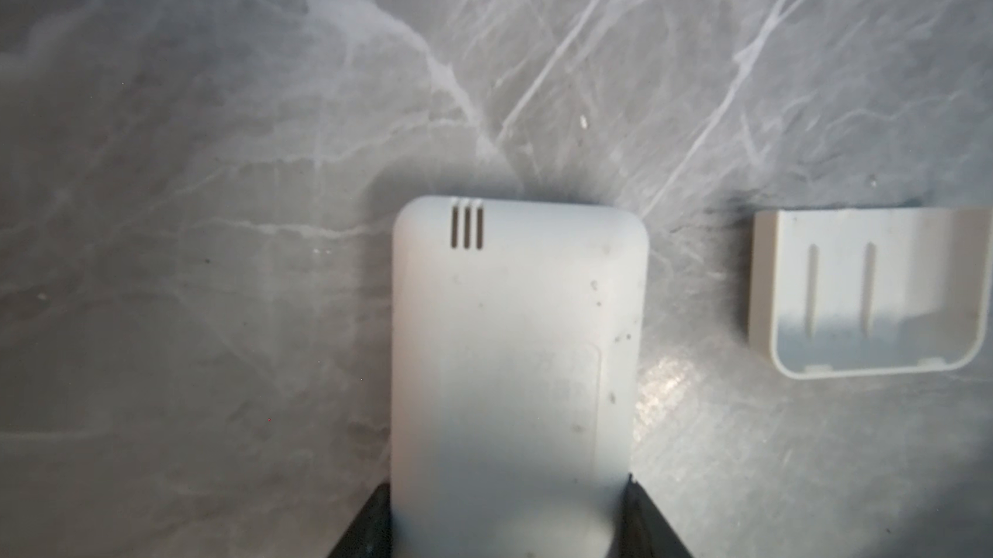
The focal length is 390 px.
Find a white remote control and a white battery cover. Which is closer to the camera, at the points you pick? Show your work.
White remote control: pixel (519, 363), depth ≈ 7.9 cm
White battery cover: pixel (873, 290), depth ≈ 10.3 cm
Depths: 7.9 < 10.3
Closer: white remote control
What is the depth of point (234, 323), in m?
0.092
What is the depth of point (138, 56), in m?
0.084
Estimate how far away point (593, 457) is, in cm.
8.2
